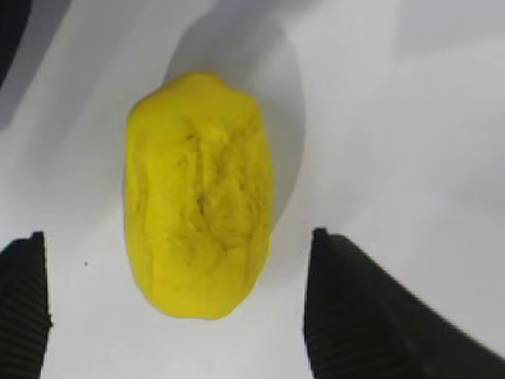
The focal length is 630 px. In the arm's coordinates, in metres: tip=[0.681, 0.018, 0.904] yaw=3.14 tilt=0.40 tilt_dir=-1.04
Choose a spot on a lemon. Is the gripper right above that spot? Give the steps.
Lemon: at (198, 197)
Where the gripper would land: (208, 226)
Gap right in the image ≈ -0.003 m
Gap up in the image ≈ 0.008 m
Image right, in the arm's axes = (cos(yaw), sin(yaw)) = (cos(3.14), sin(3.14)) = (-1.000, 0.002)
Image up, in the arm's axes = (-sin(yaw), cos(yaw)) = (-0.002, -1.000)
Move = gap right × image right + gap up × image up = -0.003 × (-1.000, 0.002) + 0.008 × (-0.002, -1.000) = (0.003, -0.008) m
Goal = tip + move = (0.681, 0.018) + (0.003, -0.008) = (0.684, 0.010) m
Distance to move = √(0.003² + (-0.008)²) = 0.009 m
Lined up (within 0.02 m)? 0.009 < 0.02, so yes
